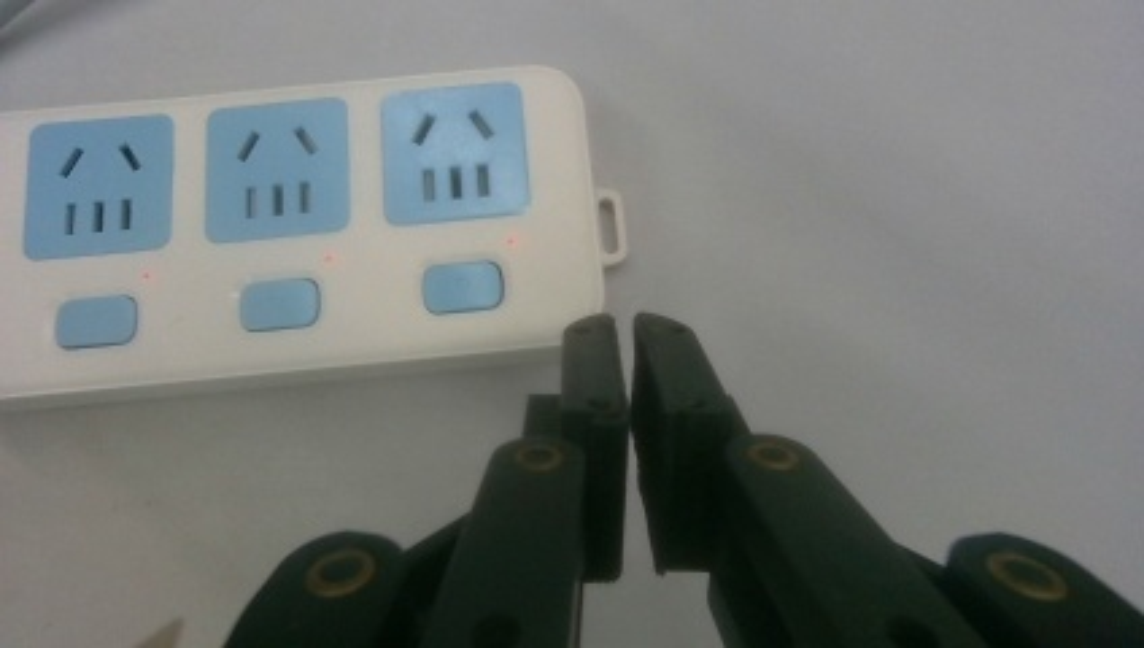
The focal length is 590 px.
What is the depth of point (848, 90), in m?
0.17
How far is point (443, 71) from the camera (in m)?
0.18
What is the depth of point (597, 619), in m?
0.15
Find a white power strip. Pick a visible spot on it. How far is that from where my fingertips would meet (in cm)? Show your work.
Where the fingertips would meet: at (617, 358), depth ~ 11.2 cm
White power strip: at (260, 236), depth ~ 13.6 cm
Forward = object depth - fingertip depth = 13.6 - 11.2 = 2.4 cm
Right of the fingertips ~ -8.1 cm
Down from the fingertips ~ -2.7 cm
Distance = sqrt(forward**2 + right**2 + down**2) = sqrt(2.4**2 + (-8.1)**2 + (-2.7)**2) = 8.9 cm
